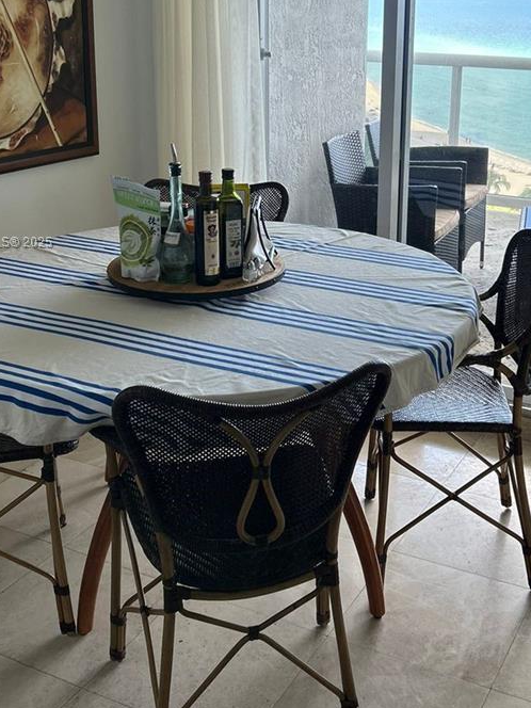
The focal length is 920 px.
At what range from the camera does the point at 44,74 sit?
3370 mm

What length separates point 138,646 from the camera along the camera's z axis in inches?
96.0

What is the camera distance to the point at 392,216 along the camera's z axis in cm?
352

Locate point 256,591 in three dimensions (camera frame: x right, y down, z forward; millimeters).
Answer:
(-15, 464, 1899)

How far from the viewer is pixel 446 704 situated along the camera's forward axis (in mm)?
2224

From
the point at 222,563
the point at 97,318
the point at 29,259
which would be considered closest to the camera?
the point at 222,563

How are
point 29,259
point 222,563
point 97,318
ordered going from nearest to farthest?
point 222,563
point 97,318
point 29,259

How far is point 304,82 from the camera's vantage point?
3679mm

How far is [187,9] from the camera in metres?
3.51

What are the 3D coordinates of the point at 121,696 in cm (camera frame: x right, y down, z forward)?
(-33, 78, 228)

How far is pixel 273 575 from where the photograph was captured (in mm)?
1909

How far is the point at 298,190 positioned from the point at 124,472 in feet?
6.63

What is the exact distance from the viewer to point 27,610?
102 inches

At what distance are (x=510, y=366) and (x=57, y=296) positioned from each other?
5.54 ft

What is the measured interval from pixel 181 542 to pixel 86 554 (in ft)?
3.18

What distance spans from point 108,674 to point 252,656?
0.35m

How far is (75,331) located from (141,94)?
193cm

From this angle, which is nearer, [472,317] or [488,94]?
[472,317]

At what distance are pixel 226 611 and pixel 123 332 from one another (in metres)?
0.84

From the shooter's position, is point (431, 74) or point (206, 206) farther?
point (431, 74)

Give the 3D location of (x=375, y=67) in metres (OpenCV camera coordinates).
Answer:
(0.42, -1.09, 3.41)

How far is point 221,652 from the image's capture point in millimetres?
2406

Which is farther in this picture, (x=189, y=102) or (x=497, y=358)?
(x=189, y=102)
